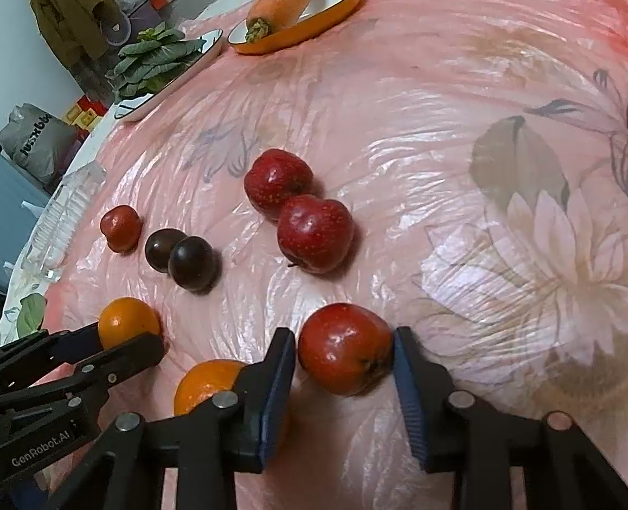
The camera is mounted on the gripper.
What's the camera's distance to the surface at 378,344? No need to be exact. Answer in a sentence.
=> From the viewpoint of this photo, the surface at 378,344 is 103 millimetres away.
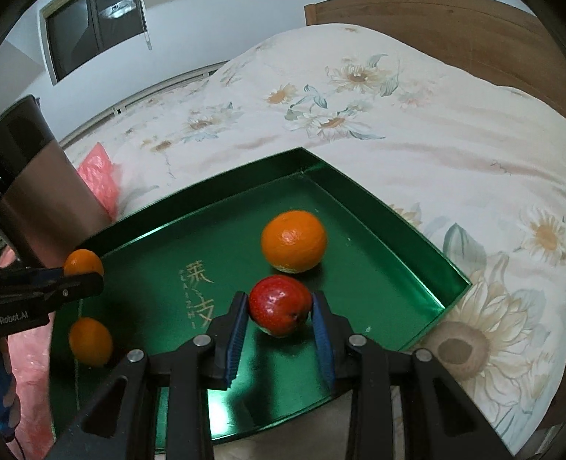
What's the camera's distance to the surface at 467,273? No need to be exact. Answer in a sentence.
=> From the viewpoint of this photo, the surface at 467,273 is 130 millimetres away.
